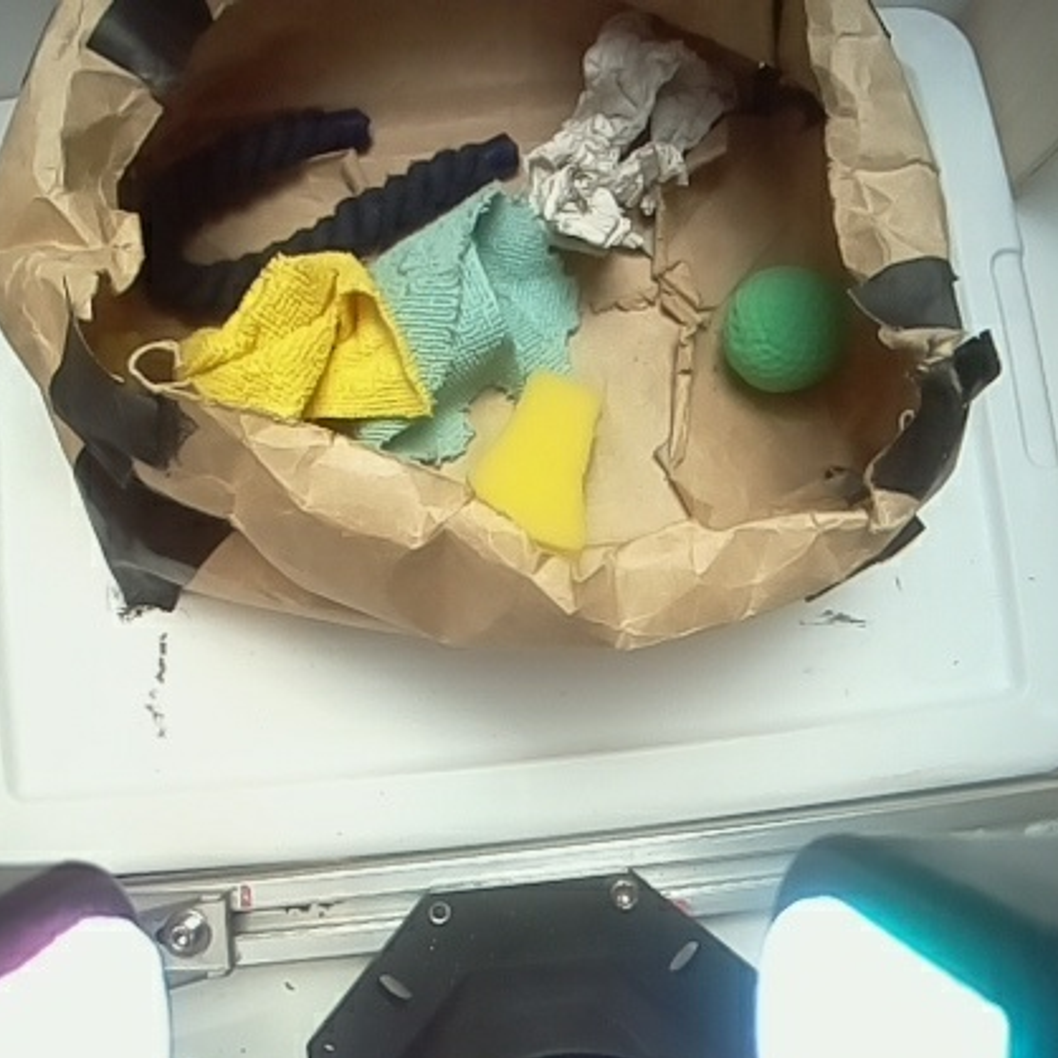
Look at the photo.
width check, the green sponge vs 1 inch: is it wider
Yep
What is the depth value of the green sponge? [inches]
10
